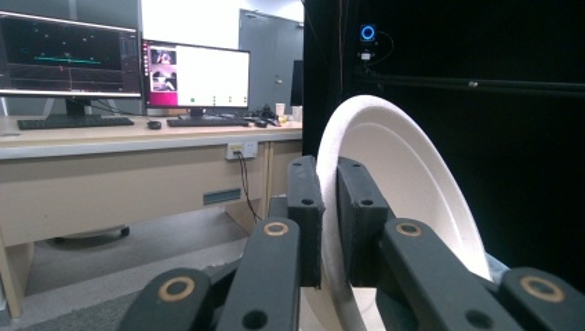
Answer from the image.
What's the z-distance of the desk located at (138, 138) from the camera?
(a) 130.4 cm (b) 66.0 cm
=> a
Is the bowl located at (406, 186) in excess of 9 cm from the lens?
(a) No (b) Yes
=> b
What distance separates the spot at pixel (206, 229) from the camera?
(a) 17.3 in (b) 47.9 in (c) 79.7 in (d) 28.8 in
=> c
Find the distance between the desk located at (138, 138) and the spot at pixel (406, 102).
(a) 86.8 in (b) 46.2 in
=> b
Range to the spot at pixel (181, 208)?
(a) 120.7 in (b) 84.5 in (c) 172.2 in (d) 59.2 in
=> d
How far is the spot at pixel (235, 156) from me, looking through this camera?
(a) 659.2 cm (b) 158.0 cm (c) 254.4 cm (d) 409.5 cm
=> b
